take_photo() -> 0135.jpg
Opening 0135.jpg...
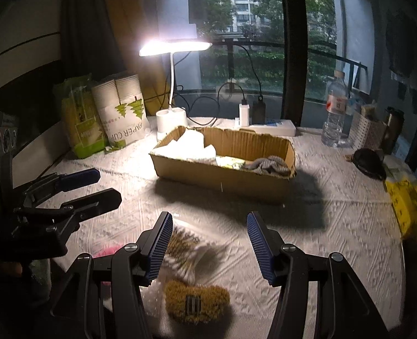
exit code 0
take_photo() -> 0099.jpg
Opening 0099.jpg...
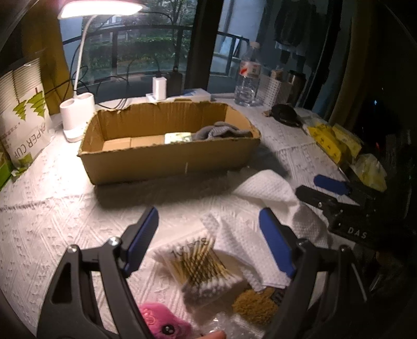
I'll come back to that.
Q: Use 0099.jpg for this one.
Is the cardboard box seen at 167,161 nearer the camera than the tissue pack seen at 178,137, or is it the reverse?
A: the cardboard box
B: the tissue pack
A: A
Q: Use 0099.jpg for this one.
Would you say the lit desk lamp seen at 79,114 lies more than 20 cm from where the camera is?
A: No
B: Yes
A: B
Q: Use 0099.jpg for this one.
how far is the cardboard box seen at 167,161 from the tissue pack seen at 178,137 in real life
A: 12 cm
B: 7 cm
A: B
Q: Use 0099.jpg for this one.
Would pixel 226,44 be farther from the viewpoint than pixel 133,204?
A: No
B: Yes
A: B
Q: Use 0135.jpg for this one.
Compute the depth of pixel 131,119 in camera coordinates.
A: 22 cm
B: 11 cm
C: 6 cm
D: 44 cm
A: D
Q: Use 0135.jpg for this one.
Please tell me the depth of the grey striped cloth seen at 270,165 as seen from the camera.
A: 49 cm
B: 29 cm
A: B
